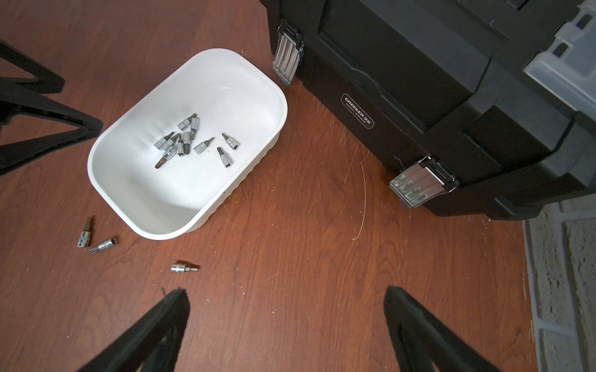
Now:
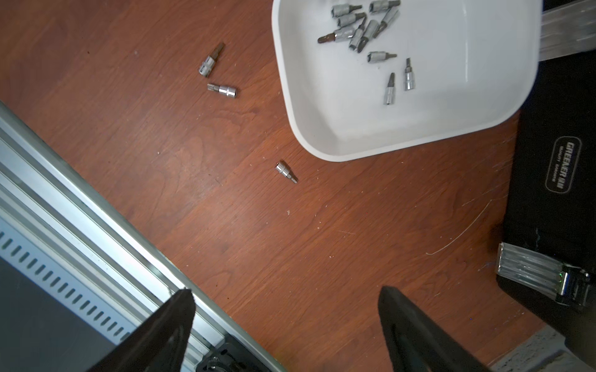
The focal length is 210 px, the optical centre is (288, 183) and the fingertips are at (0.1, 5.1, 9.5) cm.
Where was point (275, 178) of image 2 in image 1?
[180, 279]
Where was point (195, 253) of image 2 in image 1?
out of view
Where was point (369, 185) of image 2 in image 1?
[260, 224]
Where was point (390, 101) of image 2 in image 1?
[229, 162]
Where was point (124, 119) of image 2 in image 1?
[29, 329]
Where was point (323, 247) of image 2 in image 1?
[261, 307]
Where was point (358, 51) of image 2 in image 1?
[187, 153]
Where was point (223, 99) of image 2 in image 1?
[108, 251]
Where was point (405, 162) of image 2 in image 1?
[274, 188]
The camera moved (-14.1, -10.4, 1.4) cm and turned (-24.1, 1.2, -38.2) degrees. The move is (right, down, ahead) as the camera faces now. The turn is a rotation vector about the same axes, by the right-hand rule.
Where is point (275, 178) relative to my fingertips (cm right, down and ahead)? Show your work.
Match in image 1: (180, 279)
Lens distortion: small
With the camera's turn undone = (180, 279) rotated by (24.1, -1.2, 38.2) degrees = (170, 106)
Shift in x = 170 - 275 = -105 px
Pixels from centre = 170 - 288 = -118 px
Depth = (focal length * move right - pixels from centre * move ahead) / shift = (210 * (-14.1) - (-118) * 1.4) / (-105) = (-2961 - (-165.2)) / (-105) = -2795.8 / (-105) = 26.6 cm
Right of the camera = (x - centre x) * depth / focal length = (275 - 288) * 26.6 / 210 = -1.6 cm
Down from the camera = (y - centre y) * depth / focal length = (178 - 183) * 26.6 / 210 = -0.6 cm
Offset = (right, down, depth) - fingertips = (-1.6, -0.6, 26.6) - (0.1, 5.1, 9.5) = (-1.7, -5.7, 17.1) cm
Between the fingers? no
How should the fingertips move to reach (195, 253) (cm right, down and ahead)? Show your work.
Match in image 1: out of view, so can't triangulate
Estimated depth ~ 27.7 cm
Right of the camera ~ -12.3 cm
Down from the camera ~ 8.6 cm
Offset = (right, down, depth) - fingertips = (-12.3, 8.6, 27.7) - (0.1, 5.1, 9.5) = (-12.4, 3.5, 18.2) cm
Between the fingers? no
